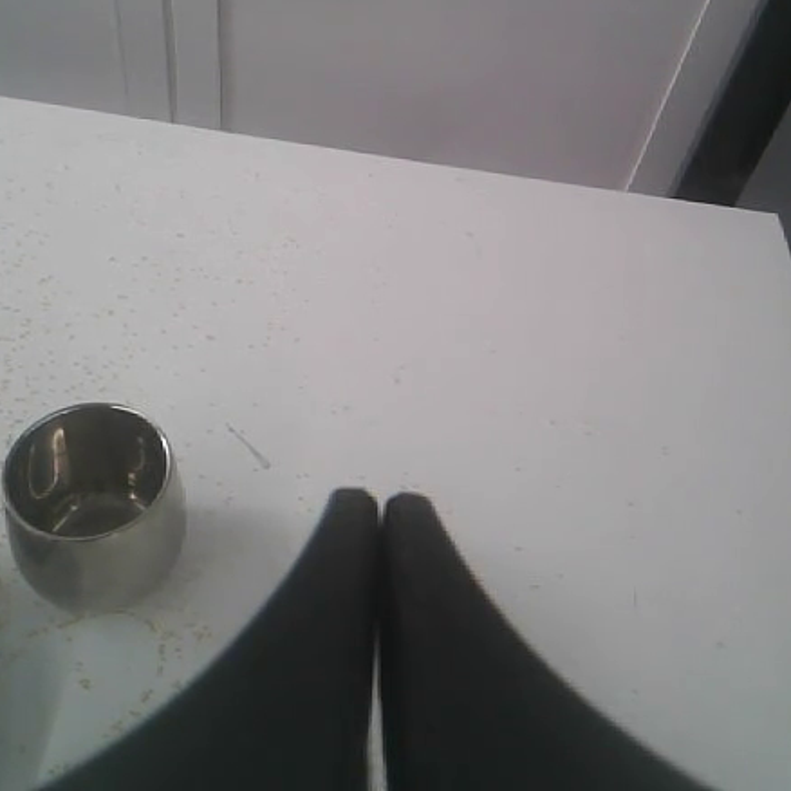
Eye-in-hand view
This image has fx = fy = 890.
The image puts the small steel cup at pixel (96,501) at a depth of 42.1 centimeters.
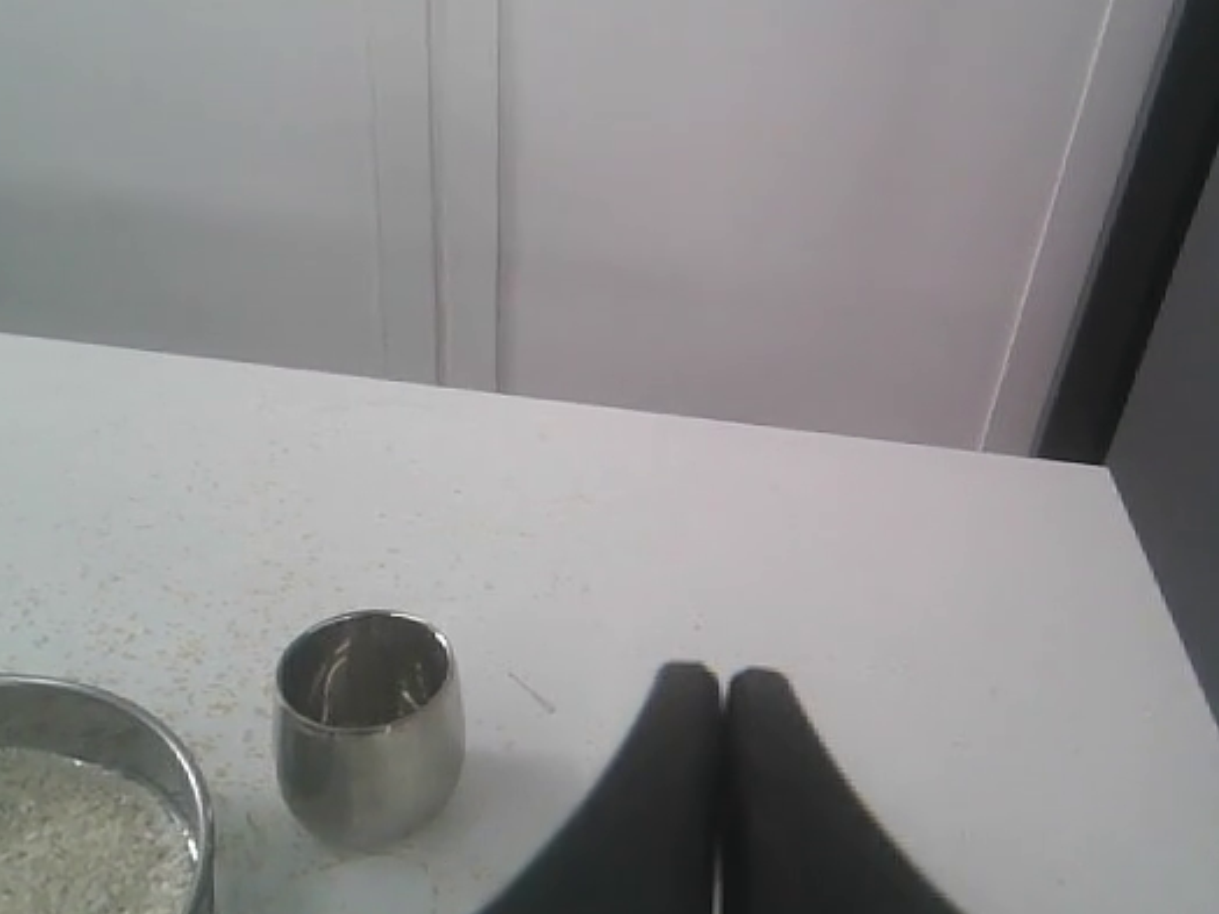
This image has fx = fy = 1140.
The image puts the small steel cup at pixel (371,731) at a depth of 42.5 centimeters.
